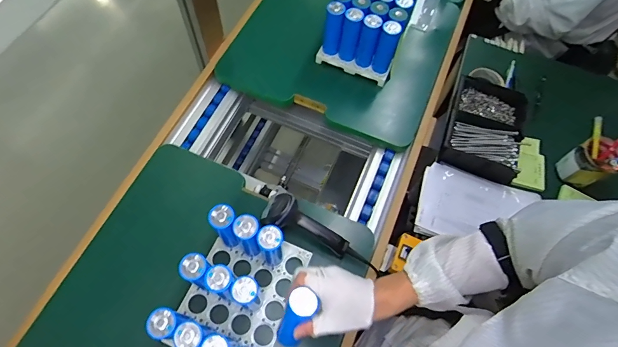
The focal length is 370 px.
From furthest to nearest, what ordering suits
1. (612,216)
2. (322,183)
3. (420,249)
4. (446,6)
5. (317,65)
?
(322,183)
(446,6)
(317,65)
(420,249)
(612,216)

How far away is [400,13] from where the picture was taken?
0.801 metres

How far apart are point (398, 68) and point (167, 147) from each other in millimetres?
633

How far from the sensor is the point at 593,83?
0.947 metres

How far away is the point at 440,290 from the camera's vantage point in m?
0.488

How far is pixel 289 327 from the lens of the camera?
1.915 ft

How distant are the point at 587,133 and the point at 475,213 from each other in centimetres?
30.6

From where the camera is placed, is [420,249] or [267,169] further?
[267,169]

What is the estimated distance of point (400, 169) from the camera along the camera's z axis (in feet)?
2.871

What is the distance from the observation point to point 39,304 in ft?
2.221

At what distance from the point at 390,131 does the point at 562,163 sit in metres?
0.392

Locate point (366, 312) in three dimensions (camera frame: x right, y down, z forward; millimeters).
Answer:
(76, 183, 492)

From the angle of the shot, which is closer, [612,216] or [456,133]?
[612,216]

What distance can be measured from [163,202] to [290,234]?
0.287m

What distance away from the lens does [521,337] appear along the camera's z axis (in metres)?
0.342

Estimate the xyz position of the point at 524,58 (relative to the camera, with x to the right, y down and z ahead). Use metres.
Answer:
(0.573, -0.305, 0.994)

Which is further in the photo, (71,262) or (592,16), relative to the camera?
(592,16)

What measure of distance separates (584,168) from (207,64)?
0.882 metres

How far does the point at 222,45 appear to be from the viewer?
0.946 meters

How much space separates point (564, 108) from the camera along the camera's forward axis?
2.976 ft

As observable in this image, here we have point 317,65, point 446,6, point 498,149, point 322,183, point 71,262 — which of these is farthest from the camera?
point 322,183

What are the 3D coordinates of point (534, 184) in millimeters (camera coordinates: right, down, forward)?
(500, 25, 829)

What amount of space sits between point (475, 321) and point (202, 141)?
0.666 metres
